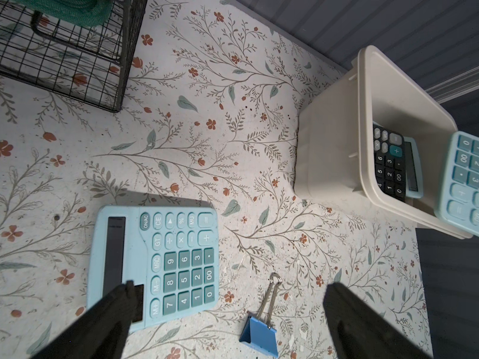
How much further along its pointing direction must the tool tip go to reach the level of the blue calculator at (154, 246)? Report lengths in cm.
10.8 cm more.
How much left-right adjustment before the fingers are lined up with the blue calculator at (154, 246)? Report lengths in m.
That's 0.081 m to the left.
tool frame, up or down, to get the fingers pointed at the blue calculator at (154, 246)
For pointing at the blue calculator at (154, 246), the required vertical shift in gripper coordinates is down.
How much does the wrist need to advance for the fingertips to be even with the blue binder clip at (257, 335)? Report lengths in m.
The blue binder clip at (257, 335) is 0.089 m ahead.
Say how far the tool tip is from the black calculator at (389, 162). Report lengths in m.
Looks like 0.354 m.
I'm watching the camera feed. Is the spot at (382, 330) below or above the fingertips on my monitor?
In the picture, the spot at (382, 330) is below the fingertips.
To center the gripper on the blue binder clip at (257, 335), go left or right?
From what I can see, right.
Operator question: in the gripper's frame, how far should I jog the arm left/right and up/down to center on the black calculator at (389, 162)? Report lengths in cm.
In the tool frame, pointing the fingers straight at the black calculator at (389, 162) calls for a shift of 26.1 cm to the right and 3.5 cm down.
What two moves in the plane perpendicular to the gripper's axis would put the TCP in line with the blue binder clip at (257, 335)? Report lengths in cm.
To center the blue binder clip at (257, 335) on the tool axis, the gripper moves 4.2 cm to the right and 20.7 cm down.
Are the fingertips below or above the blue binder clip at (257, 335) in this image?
The fingertips appear above the blue binder clip at (257, 335) in the image.
